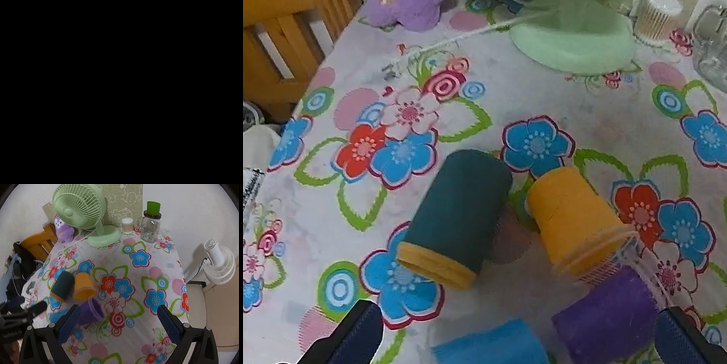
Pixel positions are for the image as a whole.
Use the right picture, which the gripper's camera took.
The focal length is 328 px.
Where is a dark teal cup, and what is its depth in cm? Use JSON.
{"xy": [453, 228], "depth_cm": 24.0}
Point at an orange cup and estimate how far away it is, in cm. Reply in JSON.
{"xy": [576, 221], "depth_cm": 23.4}
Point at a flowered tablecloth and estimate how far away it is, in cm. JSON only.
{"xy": [619, 105], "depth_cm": 36.2}
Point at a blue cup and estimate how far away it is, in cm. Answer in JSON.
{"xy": [488, 363], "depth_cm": 19.9}
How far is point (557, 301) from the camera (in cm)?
27.4
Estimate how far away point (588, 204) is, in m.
0.243
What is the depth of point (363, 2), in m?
0.449
